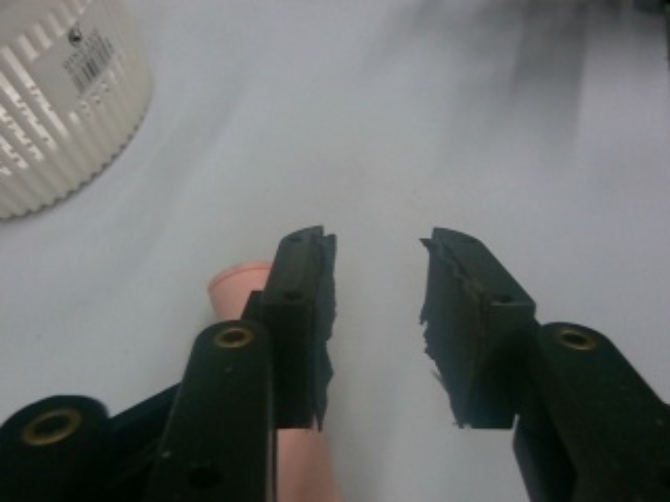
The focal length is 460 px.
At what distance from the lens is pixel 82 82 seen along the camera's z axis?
0.211 m

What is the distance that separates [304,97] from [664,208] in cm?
20.3

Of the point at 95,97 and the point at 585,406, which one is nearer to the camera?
the point at 585,406

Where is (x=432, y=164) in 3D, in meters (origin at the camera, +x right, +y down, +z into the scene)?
(0.052, -0.047, 0.245)

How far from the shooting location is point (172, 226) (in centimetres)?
23.0

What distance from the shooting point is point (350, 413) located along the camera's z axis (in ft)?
0.593

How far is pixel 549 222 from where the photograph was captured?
224mm

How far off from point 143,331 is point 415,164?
6.25 inches

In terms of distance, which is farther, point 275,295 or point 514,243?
point 514,243

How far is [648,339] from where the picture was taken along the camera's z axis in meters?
0.192

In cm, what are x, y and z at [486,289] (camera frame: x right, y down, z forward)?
(2.7, 0.7, 8.0)

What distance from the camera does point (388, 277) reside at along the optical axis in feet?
0.692

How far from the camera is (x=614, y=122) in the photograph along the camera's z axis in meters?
0.256

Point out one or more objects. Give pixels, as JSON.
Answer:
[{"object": "handle", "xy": [241, 289]}]

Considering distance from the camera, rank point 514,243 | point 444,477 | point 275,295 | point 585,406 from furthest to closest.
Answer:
1. point 514,243
2. point 444,477
3. point 275,295
4. point 585,406

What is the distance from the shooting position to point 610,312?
199 mm

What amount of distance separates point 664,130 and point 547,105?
6.4cm

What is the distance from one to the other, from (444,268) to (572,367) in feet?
0.116
